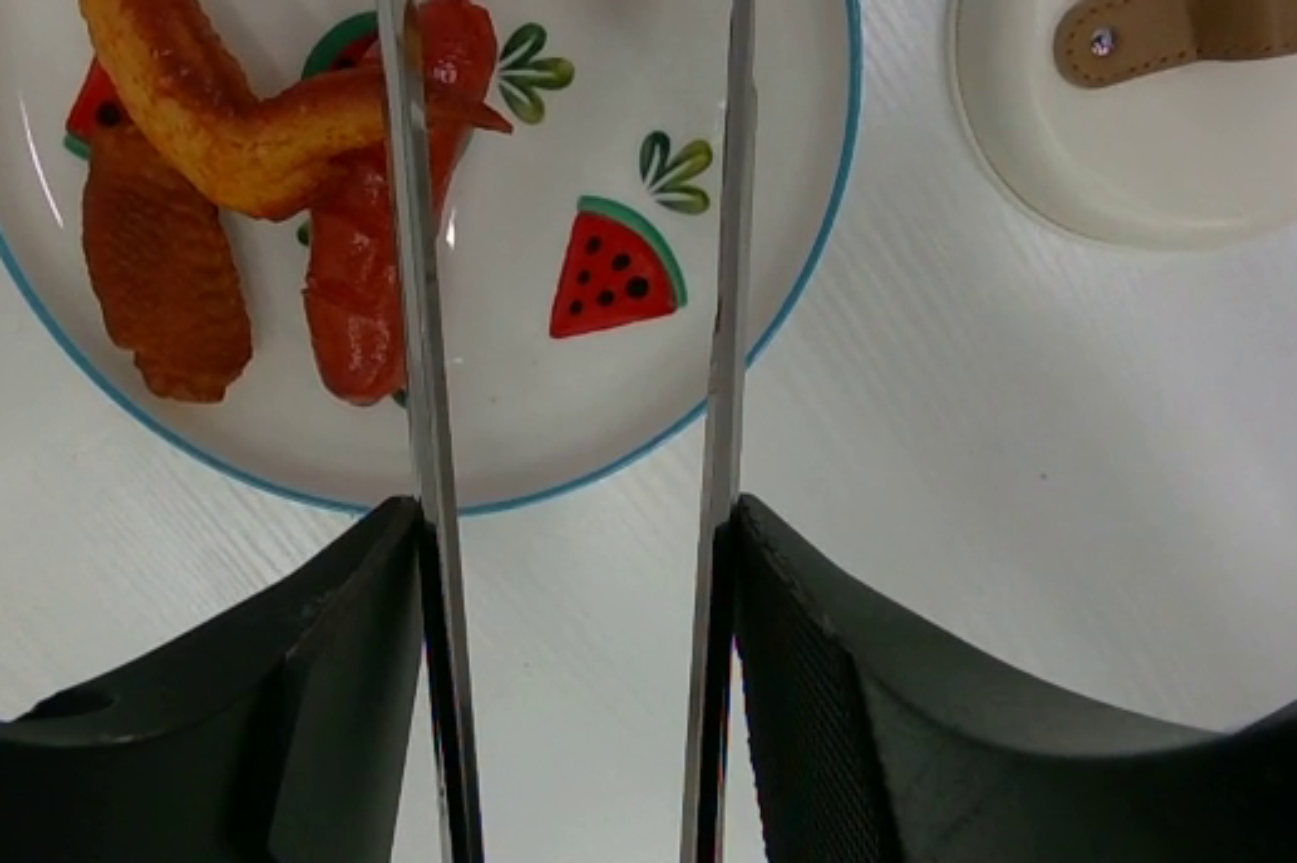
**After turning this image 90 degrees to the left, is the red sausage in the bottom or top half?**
bottom

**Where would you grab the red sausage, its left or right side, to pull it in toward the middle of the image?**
right

